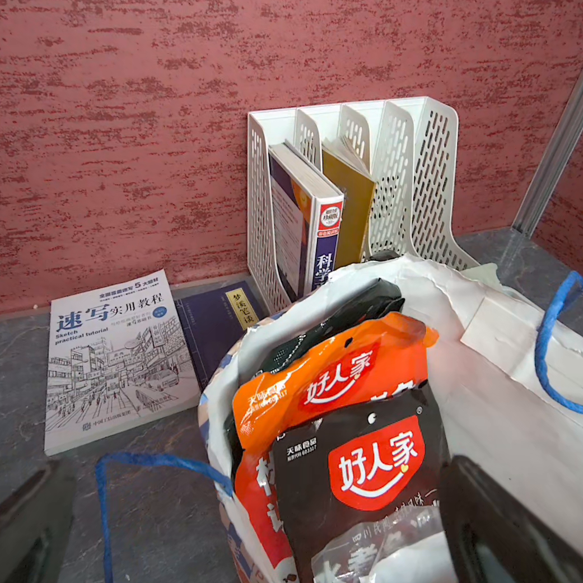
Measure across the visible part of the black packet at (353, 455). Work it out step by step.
Physical size ≈ 8.7 cm
Edge pixels: (336, 410), (379, 519)
Apparent size = √((379 - 336)² + (519 - 410)²) = 117 px
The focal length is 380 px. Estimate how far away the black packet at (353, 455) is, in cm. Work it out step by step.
Distance from the camera = focal length × physical size / apparent size = 380 × 8.7 / 117 = 28.3 cm
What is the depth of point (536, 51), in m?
0.664
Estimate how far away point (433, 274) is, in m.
0.302
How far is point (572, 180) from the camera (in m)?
0.786
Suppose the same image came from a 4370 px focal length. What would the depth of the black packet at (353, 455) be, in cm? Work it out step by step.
Distance from the camera = focal length × physical size / apparent size = 4370 × 8.7 / 117 = 324.9 cm
